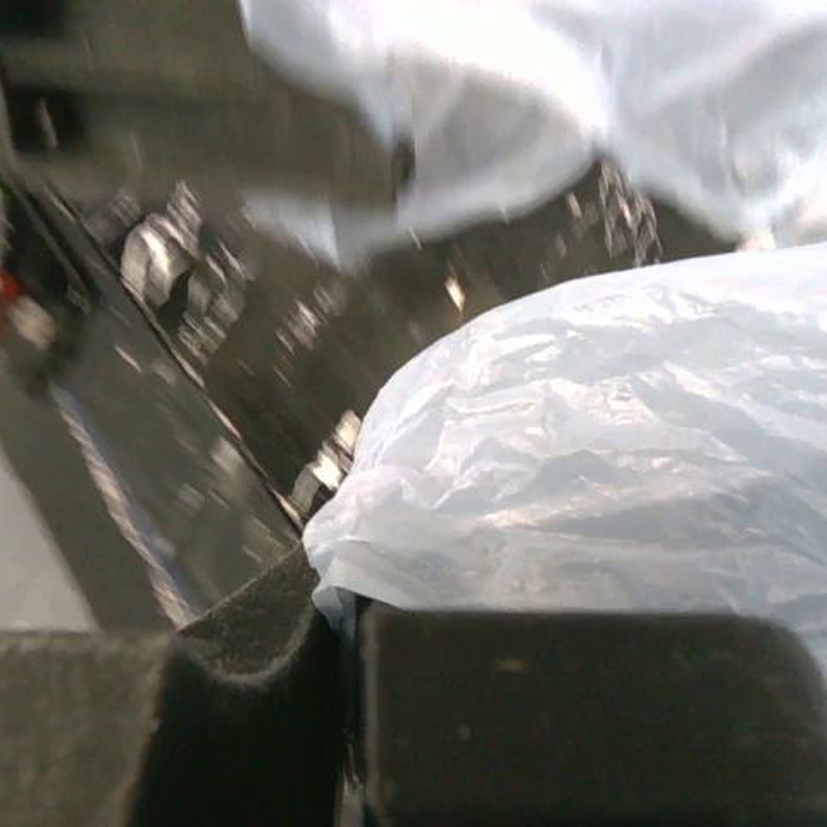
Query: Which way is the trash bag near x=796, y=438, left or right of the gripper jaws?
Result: right
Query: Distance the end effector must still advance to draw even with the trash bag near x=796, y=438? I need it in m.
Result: About 0.007 m, forward only.
